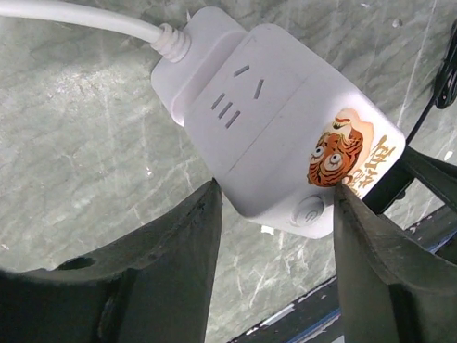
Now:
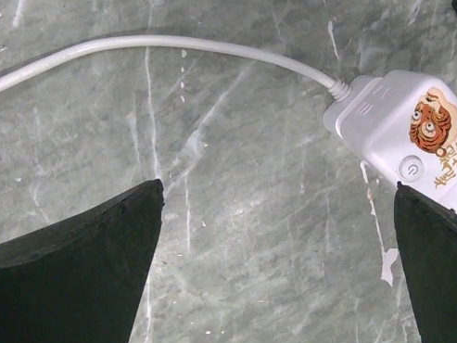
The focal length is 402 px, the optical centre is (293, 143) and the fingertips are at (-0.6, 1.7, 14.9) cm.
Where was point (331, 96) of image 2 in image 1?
[159, 54]
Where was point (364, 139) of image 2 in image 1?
[233, 176]
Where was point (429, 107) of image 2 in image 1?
[336, 136]
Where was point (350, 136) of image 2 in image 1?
[206, 150]
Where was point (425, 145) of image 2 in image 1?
[328, 180]
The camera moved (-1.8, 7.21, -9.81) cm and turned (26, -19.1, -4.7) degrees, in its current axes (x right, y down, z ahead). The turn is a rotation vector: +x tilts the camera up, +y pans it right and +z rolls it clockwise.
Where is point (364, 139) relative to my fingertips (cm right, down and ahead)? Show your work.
In image 1: (233, 176)
Lens distortion: small
With the camera's turn undone = (233, 176) rotated by (-26, 19.1, 4.7) degrees = (360, 384)
Parallax in y = 384 - 139 = 245 px
Pixels from centre = 384 - 143 = 241 px
Depth = (focal length × move down - pixels from centre × move ahead) / parallax = (402 × 7.21 - 241 × (-9.81)) / 245 = (2898.42 - (-2364.21)) / 245 = 5262.63 / 245 = 21.5 cm
Right of the camera = (x - centre x) × depth / focal length = (364 - 293) × 21.5 / 402 = 3.8 cm
Down from the camera = (y - centre y) × depth / focal length = (139 - 143) × 21.5 / 402 = -0.2 cm
Offset = (right, down, depth) - fingertips = (3.8, -0.2, 21.5) - (-0.6, 1.7, 14.9) = (4.4, -1.9, 6.6) cm
Between the fingers? no
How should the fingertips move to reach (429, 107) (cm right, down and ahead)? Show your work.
In image 1: (336, 136)
Lens distortion: small
With the camera's turn undone = (336, 136) rotated by (-26, 19.1, 4.7) degrees = (490, 353)
Parallax in y = 353 - 107 = 246 px
Pixels from centre = 353 - 143 = 210 px
Depth = (focal length × move down - pixels from centre × move ahead) / parallax = (402 × 7.21 - 210 × (-9.81)) / 246 = (2898.42 - (-2060.1)) / 246 = 4958.52 / 246 = 20.2 cm
Right of the camera = (x - centre x) × depth / focal length = (429 - 293) × 20.2 / 402 = 6.8 cm
Down from the camera = (y - centre y) × depth / focal length = (107 - 143) × 20.2 / 402 = -1.8 cm
Offset = (right, down, depth) - fingertips = (6.8, -1.8, 20.2) - (-0.6, 1.7, 14.9) = (7.4, -3.5, 5.3) cm
Between the fingers? no
